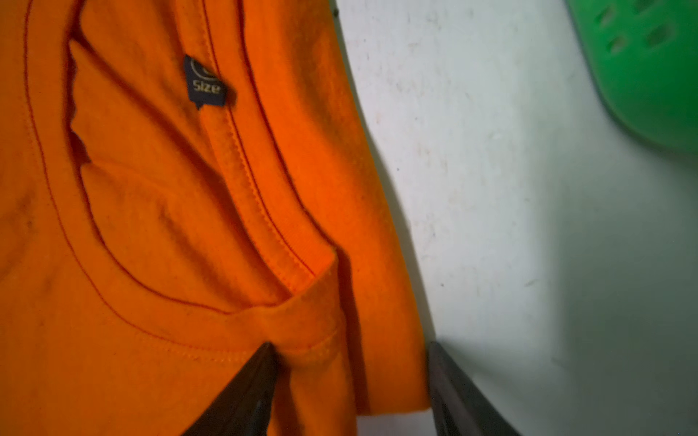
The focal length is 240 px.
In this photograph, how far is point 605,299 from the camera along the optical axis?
8.0 cm

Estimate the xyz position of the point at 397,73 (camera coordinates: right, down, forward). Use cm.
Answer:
(1.7, -4.7, 8.6)

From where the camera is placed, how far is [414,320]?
0.09 meters

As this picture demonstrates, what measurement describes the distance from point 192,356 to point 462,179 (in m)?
0.12

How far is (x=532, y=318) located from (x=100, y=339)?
174 mm

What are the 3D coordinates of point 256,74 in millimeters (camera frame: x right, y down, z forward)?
(-33, -47, 86)

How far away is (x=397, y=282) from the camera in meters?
0.09

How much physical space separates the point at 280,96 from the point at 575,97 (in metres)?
0.10

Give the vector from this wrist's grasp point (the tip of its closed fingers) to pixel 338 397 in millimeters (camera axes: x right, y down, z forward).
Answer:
(-4, 10, -8)

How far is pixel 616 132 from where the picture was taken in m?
0.08

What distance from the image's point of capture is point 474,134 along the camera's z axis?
8.3 cm

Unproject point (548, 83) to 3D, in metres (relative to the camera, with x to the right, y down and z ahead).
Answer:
(0.064, -0.040, 0.078)

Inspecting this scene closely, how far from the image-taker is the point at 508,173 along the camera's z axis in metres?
0.08

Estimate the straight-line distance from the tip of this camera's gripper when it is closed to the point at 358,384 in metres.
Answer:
0.009

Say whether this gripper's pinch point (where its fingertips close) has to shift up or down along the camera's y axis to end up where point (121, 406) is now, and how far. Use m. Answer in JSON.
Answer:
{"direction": "down", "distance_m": 0.027}

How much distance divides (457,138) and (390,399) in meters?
0.09

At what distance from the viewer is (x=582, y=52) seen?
76mm

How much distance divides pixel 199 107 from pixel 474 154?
0.324 feet

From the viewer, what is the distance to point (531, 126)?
8.0 centimetres

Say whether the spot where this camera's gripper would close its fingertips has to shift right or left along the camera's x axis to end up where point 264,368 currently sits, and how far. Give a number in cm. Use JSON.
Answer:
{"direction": "left", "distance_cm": 2.9}

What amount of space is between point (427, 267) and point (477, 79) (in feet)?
0.20

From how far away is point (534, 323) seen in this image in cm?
8.5
